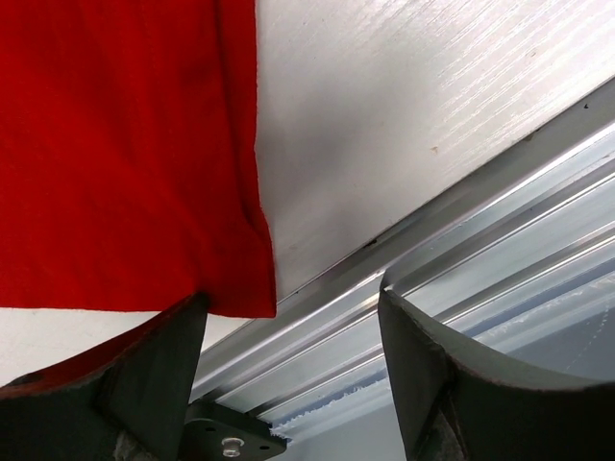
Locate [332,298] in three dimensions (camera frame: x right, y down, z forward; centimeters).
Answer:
(0.7, 2.6, 15.4)

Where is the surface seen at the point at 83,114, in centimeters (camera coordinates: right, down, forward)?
(-6.2, -3.2, 10.0)

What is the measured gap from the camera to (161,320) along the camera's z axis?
0.358 ft

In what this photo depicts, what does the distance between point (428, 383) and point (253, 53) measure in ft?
0.298

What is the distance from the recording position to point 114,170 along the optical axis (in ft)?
0.367

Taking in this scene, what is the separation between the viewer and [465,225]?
0.427ft

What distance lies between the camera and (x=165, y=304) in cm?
15.3

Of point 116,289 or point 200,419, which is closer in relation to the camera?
point 116,289

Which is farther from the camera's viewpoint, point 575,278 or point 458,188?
point 575,278

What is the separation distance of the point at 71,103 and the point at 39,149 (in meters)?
0.020

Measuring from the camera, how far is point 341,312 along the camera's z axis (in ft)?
0.524

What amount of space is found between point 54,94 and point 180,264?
0.066 meters

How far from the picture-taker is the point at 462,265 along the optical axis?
14.3 centimetres

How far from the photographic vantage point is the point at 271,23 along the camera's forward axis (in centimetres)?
8.8

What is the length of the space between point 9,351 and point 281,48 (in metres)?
0.184

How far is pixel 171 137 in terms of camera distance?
105 millimetres

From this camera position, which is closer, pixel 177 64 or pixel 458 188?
pixel 177 64

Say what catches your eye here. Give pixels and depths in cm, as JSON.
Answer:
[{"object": "red cloth", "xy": [125, 155], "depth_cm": 10.8}]
